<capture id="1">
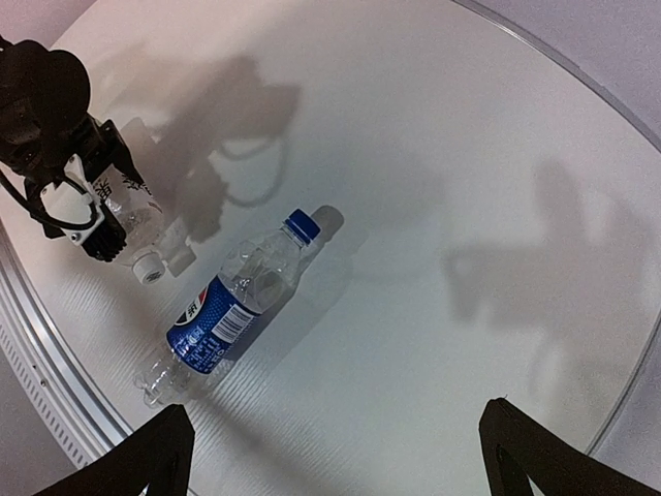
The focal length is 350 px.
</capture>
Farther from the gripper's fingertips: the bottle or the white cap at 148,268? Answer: white cap
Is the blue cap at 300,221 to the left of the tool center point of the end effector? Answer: Yes.
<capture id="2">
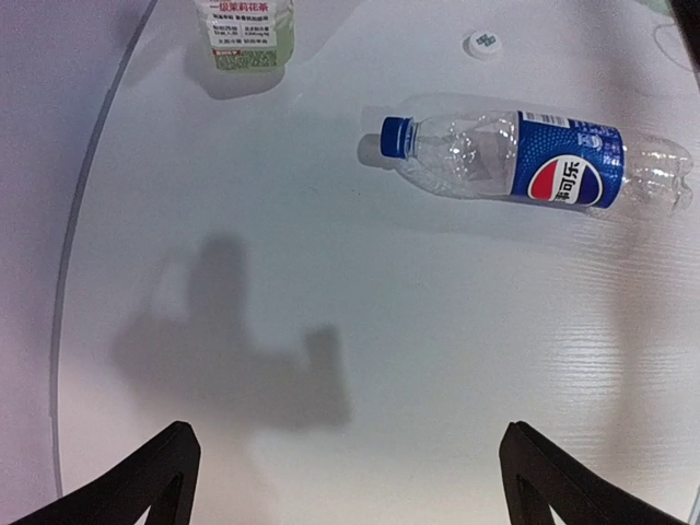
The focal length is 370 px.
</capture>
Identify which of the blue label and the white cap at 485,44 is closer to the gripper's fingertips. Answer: blue label
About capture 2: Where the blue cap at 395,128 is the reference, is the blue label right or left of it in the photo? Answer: right
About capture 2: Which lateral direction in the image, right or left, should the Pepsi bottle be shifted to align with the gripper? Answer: left
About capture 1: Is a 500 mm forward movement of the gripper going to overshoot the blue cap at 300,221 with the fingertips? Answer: Yes.
